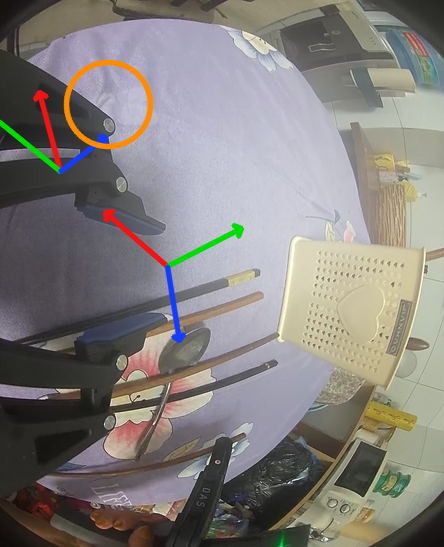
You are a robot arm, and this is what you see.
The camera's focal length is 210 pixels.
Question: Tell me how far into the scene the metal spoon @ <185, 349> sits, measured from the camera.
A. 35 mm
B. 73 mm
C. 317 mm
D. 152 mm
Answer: D

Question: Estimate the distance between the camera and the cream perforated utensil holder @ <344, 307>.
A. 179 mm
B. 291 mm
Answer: A

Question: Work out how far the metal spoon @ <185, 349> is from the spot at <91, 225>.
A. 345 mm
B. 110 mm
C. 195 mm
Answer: B

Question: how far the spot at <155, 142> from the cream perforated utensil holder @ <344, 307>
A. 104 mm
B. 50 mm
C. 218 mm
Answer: C

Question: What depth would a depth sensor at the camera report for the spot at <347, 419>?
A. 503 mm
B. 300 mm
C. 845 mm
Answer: C

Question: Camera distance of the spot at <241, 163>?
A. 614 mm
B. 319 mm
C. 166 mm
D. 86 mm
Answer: C

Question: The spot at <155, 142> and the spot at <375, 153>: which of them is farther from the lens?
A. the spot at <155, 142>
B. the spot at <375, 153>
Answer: B

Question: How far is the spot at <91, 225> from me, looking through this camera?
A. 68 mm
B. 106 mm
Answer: B

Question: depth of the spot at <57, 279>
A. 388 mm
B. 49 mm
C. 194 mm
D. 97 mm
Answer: D

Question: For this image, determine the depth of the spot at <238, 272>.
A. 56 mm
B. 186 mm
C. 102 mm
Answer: B

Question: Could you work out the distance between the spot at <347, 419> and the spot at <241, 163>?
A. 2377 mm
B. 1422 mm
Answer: B

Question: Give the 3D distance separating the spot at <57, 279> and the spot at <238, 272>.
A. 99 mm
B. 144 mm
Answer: B

